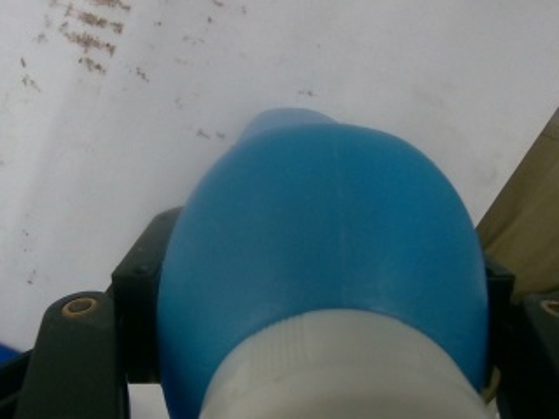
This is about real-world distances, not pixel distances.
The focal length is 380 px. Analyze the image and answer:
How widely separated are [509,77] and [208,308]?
21.1 centimetres

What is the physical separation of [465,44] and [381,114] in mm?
54

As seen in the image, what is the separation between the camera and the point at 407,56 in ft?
0.66

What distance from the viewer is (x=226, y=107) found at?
203mm

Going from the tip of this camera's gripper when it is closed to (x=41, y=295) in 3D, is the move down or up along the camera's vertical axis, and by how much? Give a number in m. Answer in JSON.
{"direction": "down", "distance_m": 0.047}

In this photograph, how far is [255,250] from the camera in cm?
6.6

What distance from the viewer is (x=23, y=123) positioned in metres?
0.20

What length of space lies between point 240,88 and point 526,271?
0.29 m

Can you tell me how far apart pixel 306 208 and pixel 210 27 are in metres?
0.16

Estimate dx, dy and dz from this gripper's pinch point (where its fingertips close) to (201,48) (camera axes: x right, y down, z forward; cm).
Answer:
(-4.3, -9.2, 8.1)

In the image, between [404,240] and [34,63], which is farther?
[34,63]

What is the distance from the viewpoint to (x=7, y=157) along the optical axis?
207 mm

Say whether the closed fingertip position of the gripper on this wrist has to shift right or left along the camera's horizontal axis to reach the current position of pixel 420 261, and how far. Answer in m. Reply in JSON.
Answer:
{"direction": "right", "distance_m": 0.022}

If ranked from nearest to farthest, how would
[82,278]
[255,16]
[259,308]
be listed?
1. [259,308]
2. [255,16]
3. [82,278]

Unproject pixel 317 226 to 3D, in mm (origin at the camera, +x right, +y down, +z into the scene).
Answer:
(6, 3, 67)

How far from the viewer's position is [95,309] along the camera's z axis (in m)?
0.07

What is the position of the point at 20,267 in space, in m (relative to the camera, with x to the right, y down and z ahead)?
(-0.160, 0.036, 0.223)

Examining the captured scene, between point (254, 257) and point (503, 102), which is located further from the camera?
point (503, 102)

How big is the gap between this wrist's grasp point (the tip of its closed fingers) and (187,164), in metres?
0.12

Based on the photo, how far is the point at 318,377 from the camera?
1.88 inches

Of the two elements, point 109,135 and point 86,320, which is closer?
point 86,320

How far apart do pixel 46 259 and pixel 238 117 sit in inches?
5.71

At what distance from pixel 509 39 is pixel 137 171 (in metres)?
0.21

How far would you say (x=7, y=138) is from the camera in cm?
20.4

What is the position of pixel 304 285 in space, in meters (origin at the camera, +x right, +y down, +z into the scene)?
(0.004, 0.012, 0.063)

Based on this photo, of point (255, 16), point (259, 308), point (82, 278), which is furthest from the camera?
point (82, 278)

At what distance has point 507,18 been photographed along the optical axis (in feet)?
0.65
